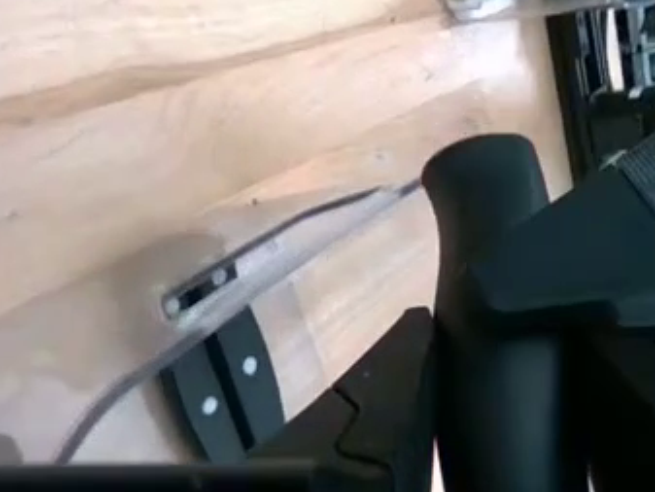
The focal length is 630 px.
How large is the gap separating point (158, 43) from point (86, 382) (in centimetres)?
11.9

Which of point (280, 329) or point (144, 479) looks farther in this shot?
point (280, 329)

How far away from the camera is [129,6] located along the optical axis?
0.745 ft

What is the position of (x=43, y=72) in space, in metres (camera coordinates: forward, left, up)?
(0.207, 0.085, 0.053)

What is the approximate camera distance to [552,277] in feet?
0.30

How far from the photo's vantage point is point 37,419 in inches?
8.18

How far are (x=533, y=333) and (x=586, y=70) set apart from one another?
0.48m

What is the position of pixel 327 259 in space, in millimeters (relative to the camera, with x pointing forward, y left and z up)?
(302, -1, -6)

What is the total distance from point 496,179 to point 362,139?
226 mm

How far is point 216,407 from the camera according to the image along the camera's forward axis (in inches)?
9.24

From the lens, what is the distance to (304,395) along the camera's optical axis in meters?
0.29

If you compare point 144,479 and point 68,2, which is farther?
point 68,2

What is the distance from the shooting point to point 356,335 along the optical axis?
317 millimetres

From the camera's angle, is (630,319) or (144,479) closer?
(144,479)

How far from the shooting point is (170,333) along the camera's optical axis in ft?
0.79

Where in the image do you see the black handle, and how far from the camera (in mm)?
(498, 389), 87 mm

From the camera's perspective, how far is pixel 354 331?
0.32 meters

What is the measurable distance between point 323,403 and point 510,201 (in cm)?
4.6
